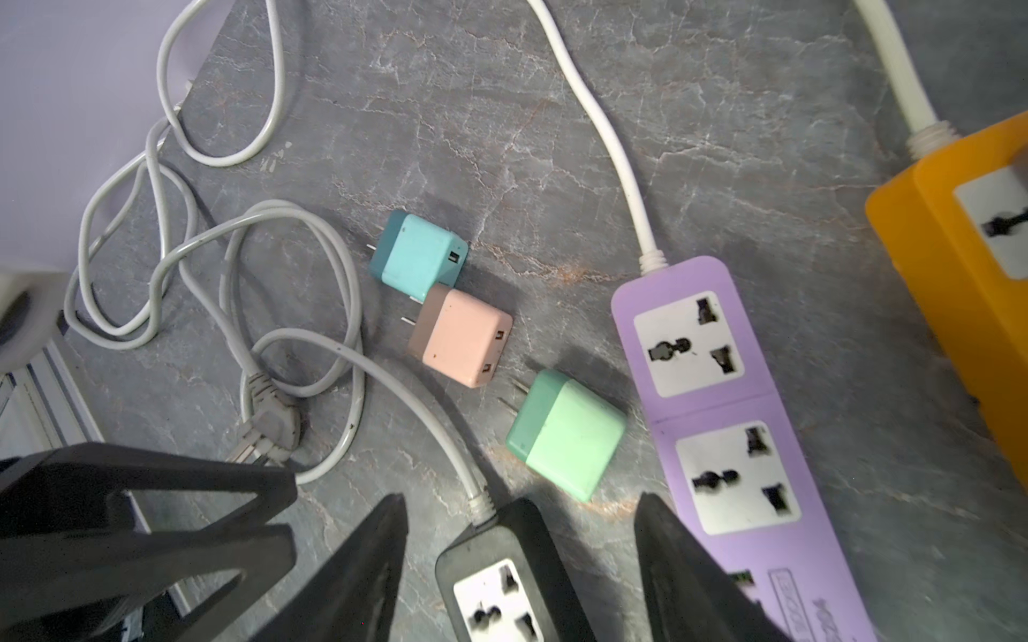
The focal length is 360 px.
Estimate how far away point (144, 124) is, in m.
0.383
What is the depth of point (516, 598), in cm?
16.0
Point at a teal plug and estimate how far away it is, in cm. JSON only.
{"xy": [419, 257], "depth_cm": 20.4}
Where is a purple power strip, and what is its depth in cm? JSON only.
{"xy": [744, 491], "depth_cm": 13.6}
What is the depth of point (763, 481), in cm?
13.5
